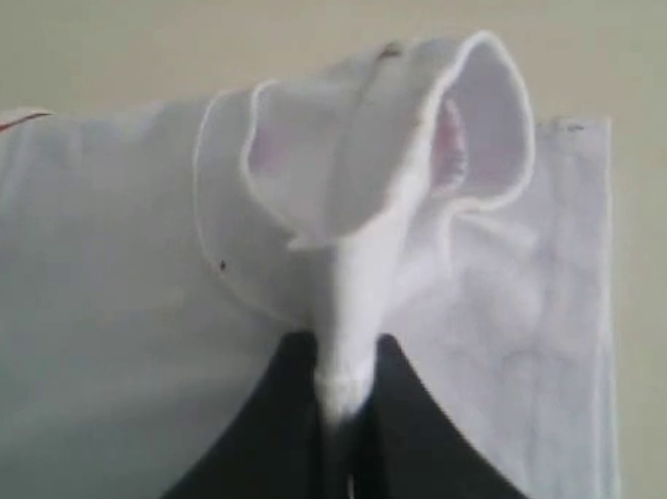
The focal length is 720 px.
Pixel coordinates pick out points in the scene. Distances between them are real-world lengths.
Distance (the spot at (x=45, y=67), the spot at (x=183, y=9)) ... 7.6 centimetres
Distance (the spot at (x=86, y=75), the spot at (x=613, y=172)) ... 25.0 centimetres
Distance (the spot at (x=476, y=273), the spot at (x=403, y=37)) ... 11.8 centimetres
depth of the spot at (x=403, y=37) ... 32.0 centimetres
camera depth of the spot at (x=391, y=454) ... 8.2 centimetres
